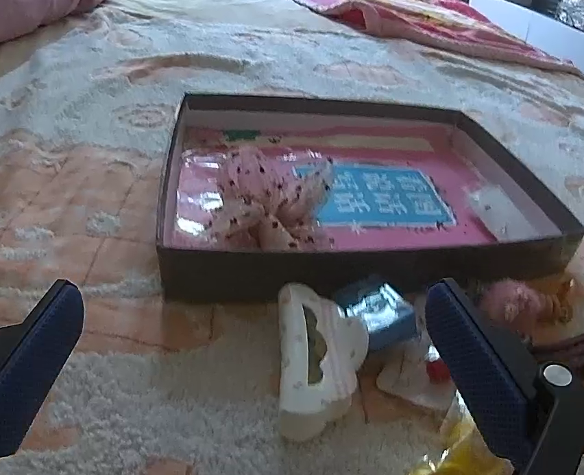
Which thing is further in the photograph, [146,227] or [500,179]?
[500,179]

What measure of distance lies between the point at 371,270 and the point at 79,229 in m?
0.187

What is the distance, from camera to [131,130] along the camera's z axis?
0.380 m

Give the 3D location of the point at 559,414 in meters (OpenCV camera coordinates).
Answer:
(0.047, 0.033, 0.059)

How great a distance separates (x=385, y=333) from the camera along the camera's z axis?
0.645 ft

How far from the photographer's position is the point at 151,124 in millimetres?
396

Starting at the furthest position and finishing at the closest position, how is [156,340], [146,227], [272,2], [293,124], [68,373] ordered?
[272,2]
[293,124]
[146,227]
[156,340]
[68,373]

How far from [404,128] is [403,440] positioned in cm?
33.7

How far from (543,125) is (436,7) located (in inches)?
45.25

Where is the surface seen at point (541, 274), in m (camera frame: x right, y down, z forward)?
(0.187, 0.034, 0.279)

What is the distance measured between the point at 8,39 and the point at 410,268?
0.714 meters

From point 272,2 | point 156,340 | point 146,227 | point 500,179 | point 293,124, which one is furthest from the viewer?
point 272,2

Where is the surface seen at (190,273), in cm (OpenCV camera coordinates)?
(-5.2, 1.9, 21.6)

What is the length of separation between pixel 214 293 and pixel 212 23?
0.666 m

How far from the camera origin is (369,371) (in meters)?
0.206

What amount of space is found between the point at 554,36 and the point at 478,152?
188.0 centimetres

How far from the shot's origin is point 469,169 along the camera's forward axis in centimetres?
40.4

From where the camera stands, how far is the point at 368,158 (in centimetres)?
38.8

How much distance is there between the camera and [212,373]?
0.633 feet

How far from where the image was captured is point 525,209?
0.335 m

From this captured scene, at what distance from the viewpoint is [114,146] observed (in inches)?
13.81

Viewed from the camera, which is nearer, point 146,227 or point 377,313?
point 377,313

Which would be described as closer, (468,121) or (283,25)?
(468,121)
